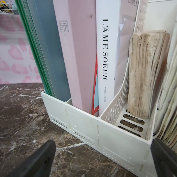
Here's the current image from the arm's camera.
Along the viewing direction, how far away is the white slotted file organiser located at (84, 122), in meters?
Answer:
about 0.192 meters
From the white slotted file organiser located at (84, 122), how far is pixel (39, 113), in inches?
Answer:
about 7.8 inches
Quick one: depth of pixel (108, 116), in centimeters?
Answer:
about 20.3 centimeters
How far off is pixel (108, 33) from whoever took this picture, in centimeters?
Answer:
about 16.3 centimeters
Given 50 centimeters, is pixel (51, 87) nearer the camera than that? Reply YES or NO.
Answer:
YES
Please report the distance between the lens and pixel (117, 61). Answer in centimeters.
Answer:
about 17.5 centimeters
